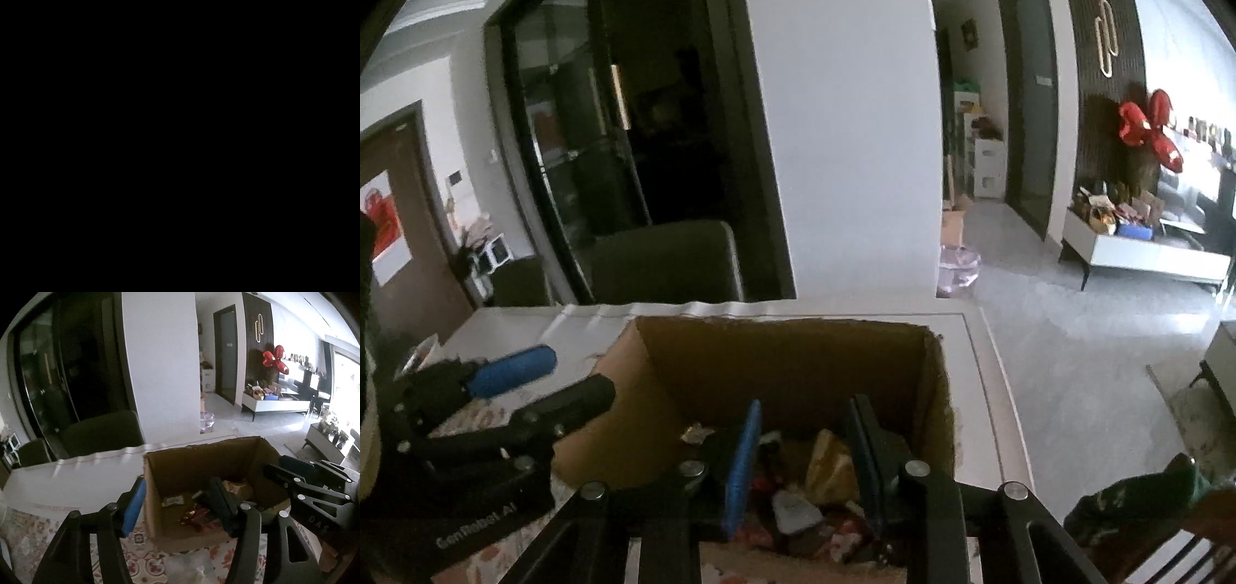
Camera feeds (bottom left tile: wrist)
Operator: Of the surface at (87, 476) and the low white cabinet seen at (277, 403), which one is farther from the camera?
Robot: the low white cabinet seen at (277, 403)
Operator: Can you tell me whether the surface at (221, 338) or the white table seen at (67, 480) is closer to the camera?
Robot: the white table seen at (67, 480)
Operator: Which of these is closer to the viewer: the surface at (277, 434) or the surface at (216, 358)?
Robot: the surface at (277, 434)
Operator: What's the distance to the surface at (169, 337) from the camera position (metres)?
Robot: 0.86 metres
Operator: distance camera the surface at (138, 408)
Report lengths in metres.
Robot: 1.19 metres
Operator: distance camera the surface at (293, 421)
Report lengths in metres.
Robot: 2.06 metres
